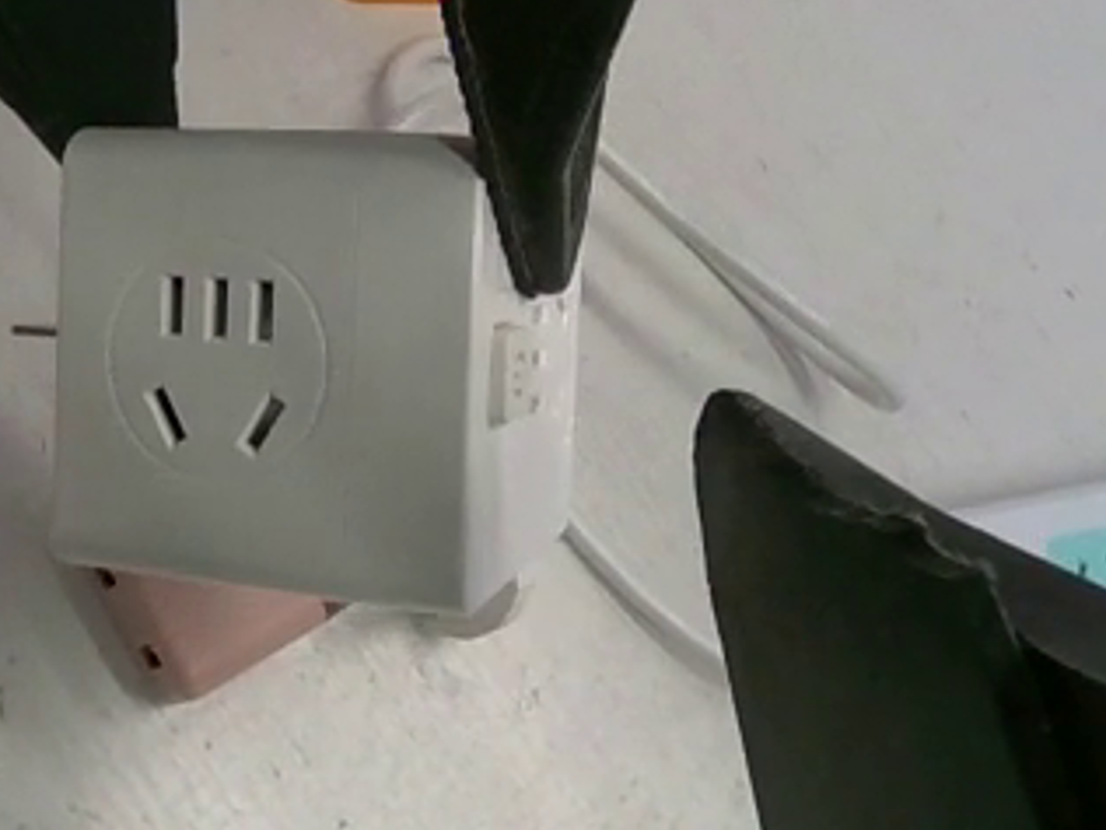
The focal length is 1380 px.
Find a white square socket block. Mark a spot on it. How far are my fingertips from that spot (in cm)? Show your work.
Where the fingertips would meet: pixel (324, 422), depth ≈ 14.9 cm
White square socket block: pixel (316, 397), depth ≈ 16.8 cm
Forward = object depth - fingertip depth = 16.8 - 14.9 = 1.9 cm
Right of the fingertips ≈ -0.2 cm
Down from the fingertips ≈ -0.1 cm
Straight-line distance = √(forward² + right² + down²) = √(1.9² + (-0.2)² + (-0.1)²) = 1.9 cm
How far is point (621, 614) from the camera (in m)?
0.33
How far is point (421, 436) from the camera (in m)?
0.17
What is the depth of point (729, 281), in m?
0.38
